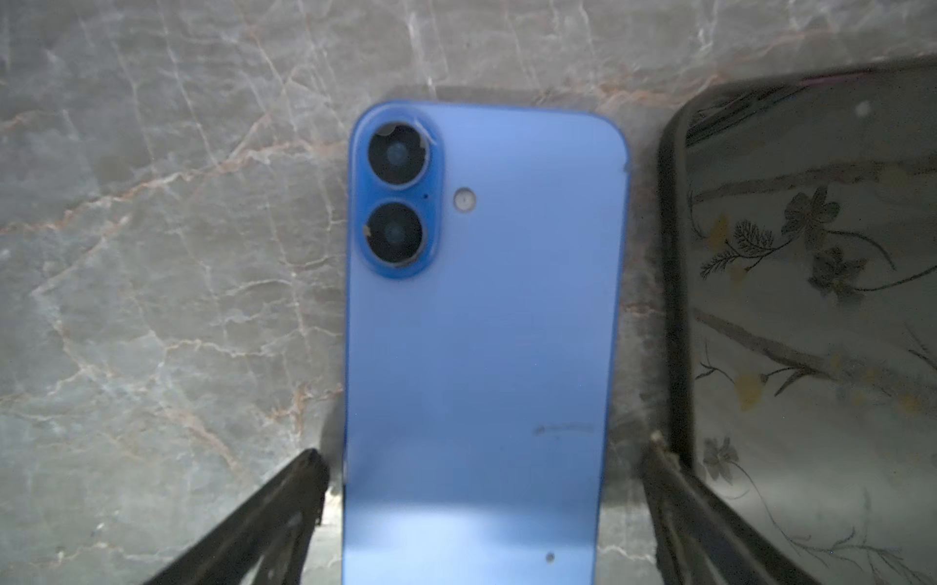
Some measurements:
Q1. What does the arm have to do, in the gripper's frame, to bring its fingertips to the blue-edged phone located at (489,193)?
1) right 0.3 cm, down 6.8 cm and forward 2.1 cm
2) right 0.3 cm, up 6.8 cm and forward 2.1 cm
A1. 2)

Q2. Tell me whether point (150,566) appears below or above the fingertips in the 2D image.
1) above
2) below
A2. 2)

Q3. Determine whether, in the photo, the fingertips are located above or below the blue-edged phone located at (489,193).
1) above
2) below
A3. 2)

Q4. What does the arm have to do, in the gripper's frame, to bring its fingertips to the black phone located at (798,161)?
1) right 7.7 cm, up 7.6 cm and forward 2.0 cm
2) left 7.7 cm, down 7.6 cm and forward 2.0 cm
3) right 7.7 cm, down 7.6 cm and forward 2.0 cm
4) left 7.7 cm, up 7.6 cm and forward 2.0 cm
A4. 1)

